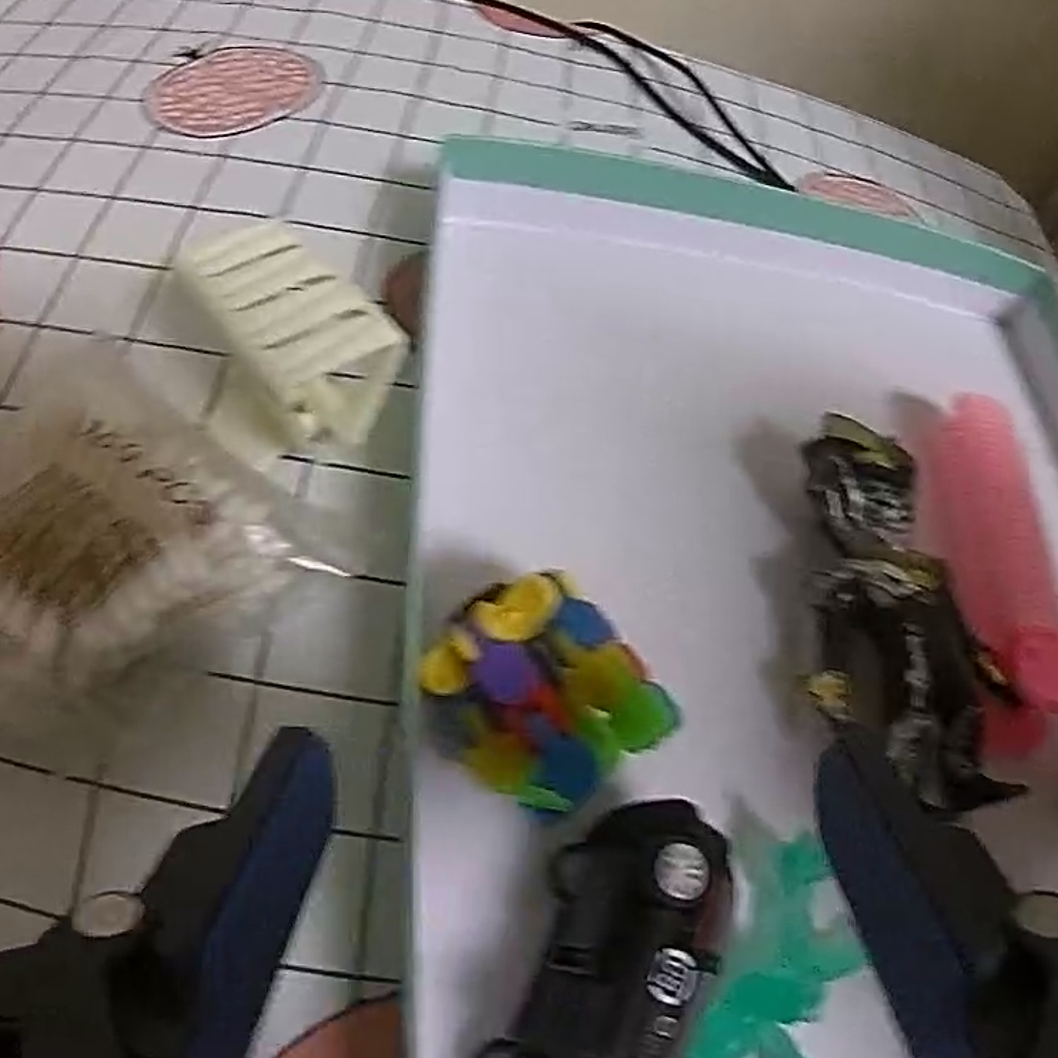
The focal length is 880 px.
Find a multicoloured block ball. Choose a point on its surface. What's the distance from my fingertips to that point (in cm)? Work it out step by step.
Where the fingertips would meet: at (567, 748), depth ≈ 13.1 cm
Multicoloured block ball: at (545, 695), depth ≈ 15.1 cm
Ahead = object depth − fingertip depth = 15.1 − 13.1 = 2.0 cm
Right of the fingertips ≈ -0.4 cm
Down from the fingertips ≈ -0.4 cm
Total distance = √(ahead² + right² + down²) = √(2.0² + (-0.4)² + (-0.4)²) = 2.1 cm
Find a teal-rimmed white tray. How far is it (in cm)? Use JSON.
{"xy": [732, 208], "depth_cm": 26.9}
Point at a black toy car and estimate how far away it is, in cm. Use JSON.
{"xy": [608, 980], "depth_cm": 13.3}
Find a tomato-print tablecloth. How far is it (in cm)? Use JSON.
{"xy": [30, 110], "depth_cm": 25.2}
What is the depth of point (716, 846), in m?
0.148
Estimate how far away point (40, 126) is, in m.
0.249
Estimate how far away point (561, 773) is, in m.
0.147
